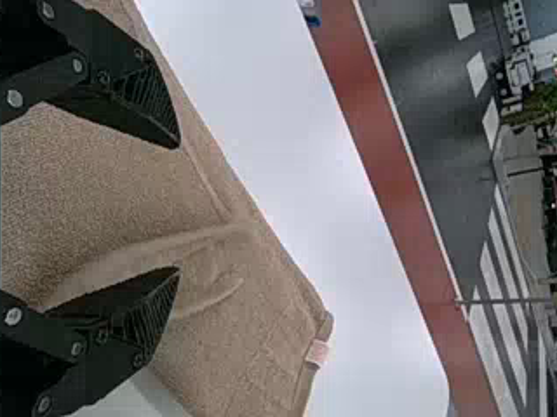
(1) Out of the spot at pixel (315,346) and the spot at pixel (545,237), which one is the farther away? Use a full sentence.
Solution: Of the spot at pixel (315,346) and the spot at pixel (545,237), the camera is farther from the spot at pixel (545,237).
(2) The spot at pixel (234,339) and the spot at pixel (436,105): which is further from the camera? Use a full sentence.
Solution: Looking at the spot at pixel (234,339) and the spot at pixel (436,105), the one further back is the spot at pixel (436,105).
(3) How far does the spot at pixel (265,367) sit from the spot at pixel (234,339)? Use a full sentence.
Solution: Between the spot at pixel (234,339) and the spot at pixel (265,367), the distance is 4.6 cm.
(4) Of the two, the spot at pixel (265,367) and the spot at pixel (380,101), which is closest to the camera? Use a full sentence.
Solution: Of the spot at pixel (380,101) and the spot at pixel (265,367), the one nearer the lens is the spot at pixel (265,367).
(5) How far is the spot at pixel (268,322) from where the picture was taken? Use a full sentence.
Solution: The picture puts the spot at pixel (268,322) at a depth of 35.5 cm.
